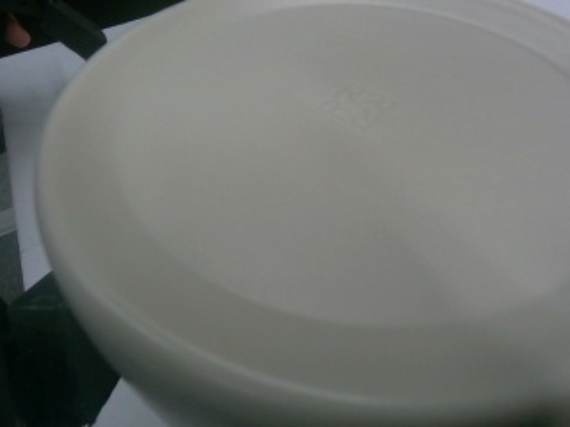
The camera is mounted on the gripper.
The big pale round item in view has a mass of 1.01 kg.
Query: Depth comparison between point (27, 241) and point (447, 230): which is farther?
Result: point (27, 241)
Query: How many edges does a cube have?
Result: 12 edges
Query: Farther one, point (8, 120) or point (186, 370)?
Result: point (8, 120)
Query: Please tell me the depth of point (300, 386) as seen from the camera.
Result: approximately 1.6 inches
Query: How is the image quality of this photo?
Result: It is dim and rather soft, with little fine detail.
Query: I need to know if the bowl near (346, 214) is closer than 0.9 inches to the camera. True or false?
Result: false
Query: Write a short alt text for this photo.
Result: A close-up of a large, pale, round plastic-looking object with a faint raised mark on its flat face.
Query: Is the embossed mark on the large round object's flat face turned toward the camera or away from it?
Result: Toward the camera
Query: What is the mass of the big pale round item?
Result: 1.01 kg
